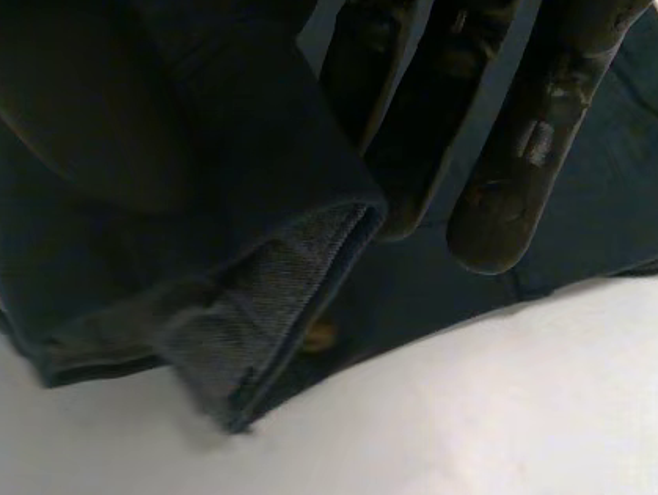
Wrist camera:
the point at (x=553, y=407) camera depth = 239 mm
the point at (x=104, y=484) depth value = 146 mm
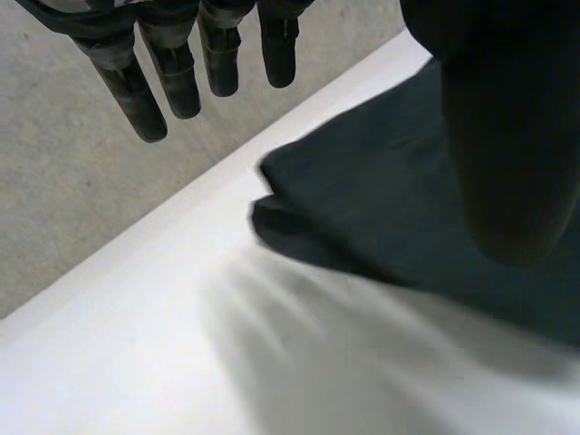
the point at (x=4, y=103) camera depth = 528 mm
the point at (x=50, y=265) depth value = 597 mm
